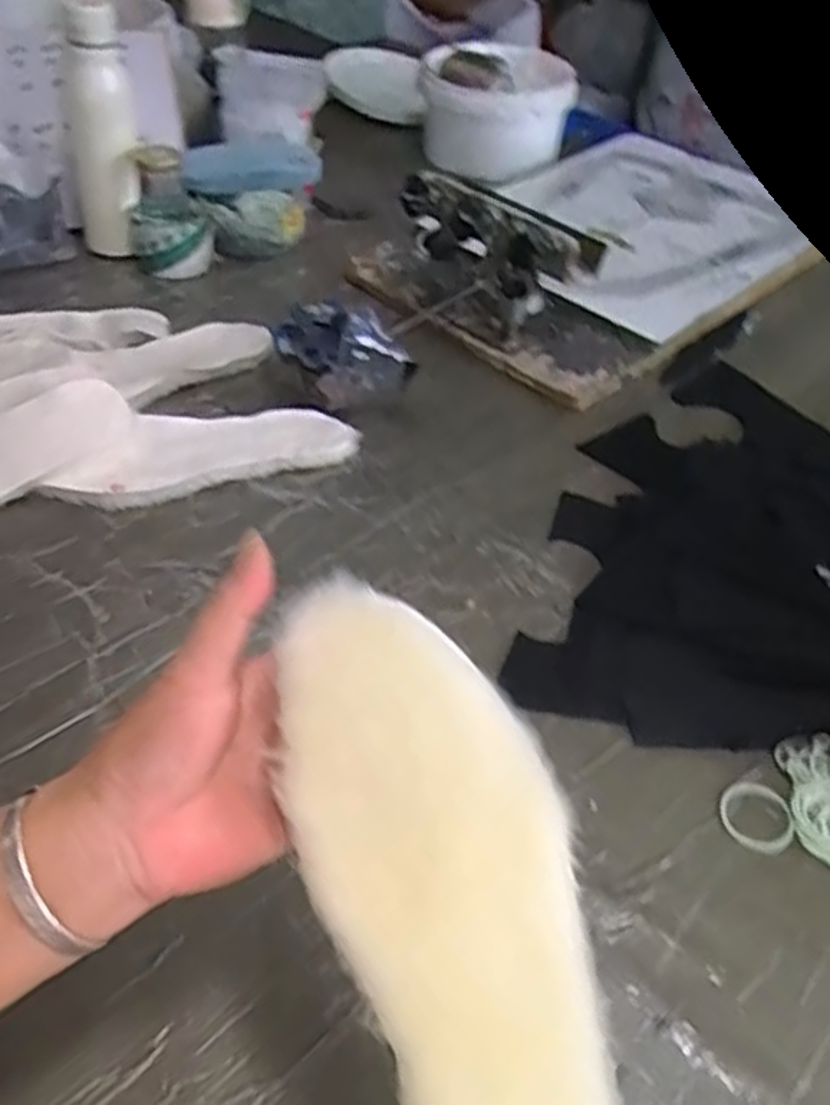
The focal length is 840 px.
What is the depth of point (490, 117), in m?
1.114
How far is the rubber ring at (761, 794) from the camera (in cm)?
49.8
